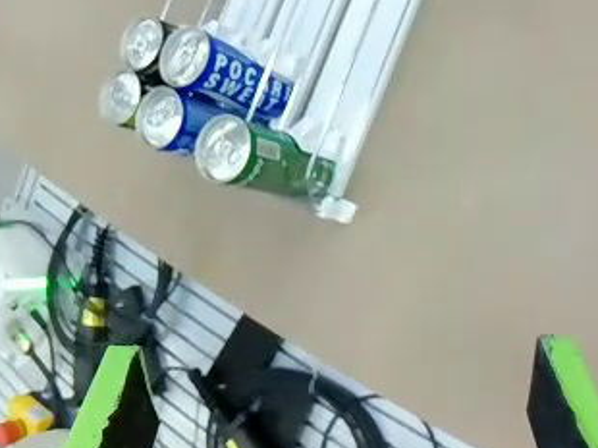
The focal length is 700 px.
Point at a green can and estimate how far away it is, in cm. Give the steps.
Position in the image: (236, 155)
Opposite edges: (257, 188), (271, 130)
Apparent span = √((271 - 257)² + (188 - 130)²) = 60 px
Actual span ≈ 4.6 cm
Depth = focal length × actual span / apparent span = 700 × 4.6 / 60 = 53.7 cm
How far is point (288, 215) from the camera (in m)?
0.65
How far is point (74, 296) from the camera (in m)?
0.94
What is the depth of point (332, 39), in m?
0.66
